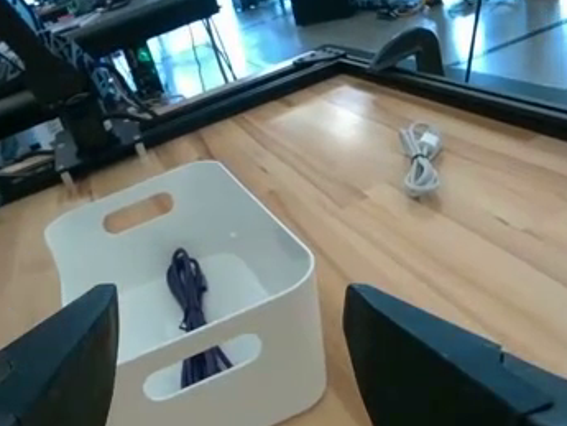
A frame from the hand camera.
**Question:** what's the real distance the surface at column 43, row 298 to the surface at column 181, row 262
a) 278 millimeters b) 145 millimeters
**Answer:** b

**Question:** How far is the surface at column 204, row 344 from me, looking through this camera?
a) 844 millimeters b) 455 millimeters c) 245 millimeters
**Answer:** c

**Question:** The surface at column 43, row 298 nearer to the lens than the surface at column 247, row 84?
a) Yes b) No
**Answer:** a

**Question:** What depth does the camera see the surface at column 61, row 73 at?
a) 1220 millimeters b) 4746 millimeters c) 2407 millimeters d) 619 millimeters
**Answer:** d

